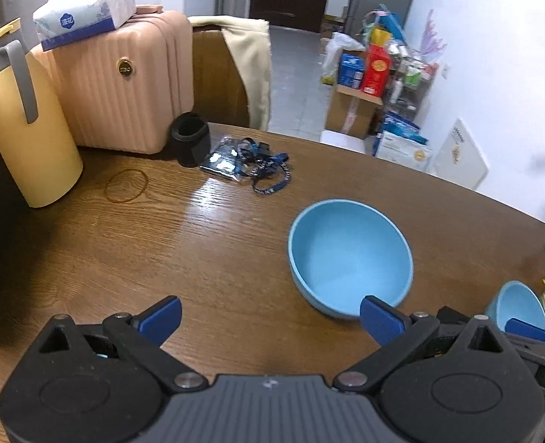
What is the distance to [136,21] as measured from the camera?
29.7 centimetres

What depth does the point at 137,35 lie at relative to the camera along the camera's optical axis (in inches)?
11.21

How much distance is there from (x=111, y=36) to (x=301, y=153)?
1.269ft

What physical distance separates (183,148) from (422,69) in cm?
179.4

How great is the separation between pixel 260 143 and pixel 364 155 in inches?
8.40

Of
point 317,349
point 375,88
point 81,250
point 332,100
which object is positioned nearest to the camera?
point 317,349

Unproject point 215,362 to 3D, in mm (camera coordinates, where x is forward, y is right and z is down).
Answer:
(280, -64, 158)

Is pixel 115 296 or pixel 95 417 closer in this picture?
pixel 95 417

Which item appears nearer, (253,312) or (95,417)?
(95,417)

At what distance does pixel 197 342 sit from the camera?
0.29 meters

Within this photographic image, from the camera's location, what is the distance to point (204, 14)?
2.35 meters

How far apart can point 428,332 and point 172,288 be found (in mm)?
312

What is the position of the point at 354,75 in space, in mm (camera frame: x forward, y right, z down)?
(1579, 526, -947)

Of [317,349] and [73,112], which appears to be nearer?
[317,349]

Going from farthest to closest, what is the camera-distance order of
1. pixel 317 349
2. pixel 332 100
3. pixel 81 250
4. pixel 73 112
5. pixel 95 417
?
1. pixel 332 100
2. pixel 73 112
3. pixel 81 250
4. pixel 317 349
5. pixel 95 417

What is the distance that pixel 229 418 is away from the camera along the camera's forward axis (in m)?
0.05

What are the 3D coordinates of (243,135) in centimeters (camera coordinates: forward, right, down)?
(52.5, -5.6, -16.6)

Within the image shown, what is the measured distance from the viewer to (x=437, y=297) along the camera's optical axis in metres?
0.36

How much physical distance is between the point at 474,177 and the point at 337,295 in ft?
3.58

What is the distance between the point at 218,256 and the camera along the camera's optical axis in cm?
36.5

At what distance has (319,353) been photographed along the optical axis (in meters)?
0.30

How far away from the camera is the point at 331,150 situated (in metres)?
0.53

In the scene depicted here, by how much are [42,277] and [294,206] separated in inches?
16.00
